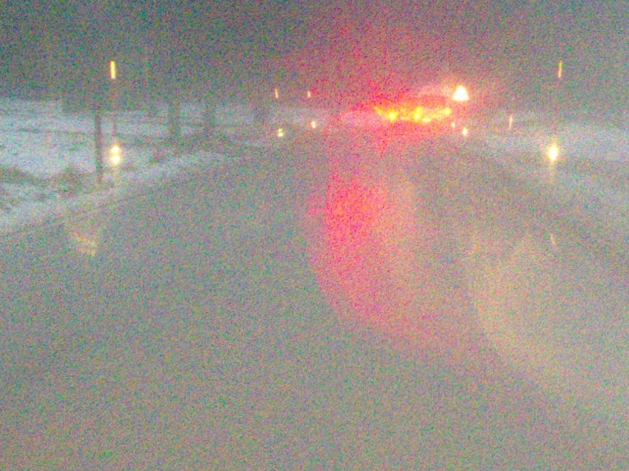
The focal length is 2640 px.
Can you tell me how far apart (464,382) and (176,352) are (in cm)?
254

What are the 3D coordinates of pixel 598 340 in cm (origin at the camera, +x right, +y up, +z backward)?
(185, -68, -1720)

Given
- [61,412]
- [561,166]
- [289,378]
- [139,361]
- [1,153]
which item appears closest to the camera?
[61,412]

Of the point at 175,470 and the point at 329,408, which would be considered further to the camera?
the point at 329,408

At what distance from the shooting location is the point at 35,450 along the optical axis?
11892 millimetres

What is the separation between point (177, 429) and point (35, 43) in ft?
138

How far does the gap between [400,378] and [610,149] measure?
33.6 meters

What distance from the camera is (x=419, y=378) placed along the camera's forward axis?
596 inches

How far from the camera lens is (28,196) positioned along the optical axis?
47.1m

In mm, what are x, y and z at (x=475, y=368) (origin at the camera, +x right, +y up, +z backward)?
(942, -772, -15454)

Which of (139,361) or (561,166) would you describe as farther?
(561,166)

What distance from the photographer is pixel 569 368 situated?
1511cm

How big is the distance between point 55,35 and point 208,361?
3898 cm

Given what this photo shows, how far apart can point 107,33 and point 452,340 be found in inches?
1495

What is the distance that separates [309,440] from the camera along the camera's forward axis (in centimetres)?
1219

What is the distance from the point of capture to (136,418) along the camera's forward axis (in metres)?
13.1

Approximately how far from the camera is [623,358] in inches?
619

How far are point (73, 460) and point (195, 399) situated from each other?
74.5 inches

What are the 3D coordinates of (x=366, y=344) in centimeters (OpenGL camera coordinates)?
(33, -69, -1682)

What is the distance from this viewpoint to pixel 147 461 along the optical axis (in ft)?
37.3

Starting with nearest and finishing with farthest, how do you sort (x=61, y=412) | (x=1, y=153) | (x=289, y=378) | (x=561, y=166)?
1. (x=61, y=412)
2. (x=289, y=378)
3. (x=561, y=166)
4. (x=1, y=153)

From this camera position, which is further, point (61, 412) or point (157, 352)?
point (157, 352)

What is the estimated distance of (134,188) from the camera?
159ft
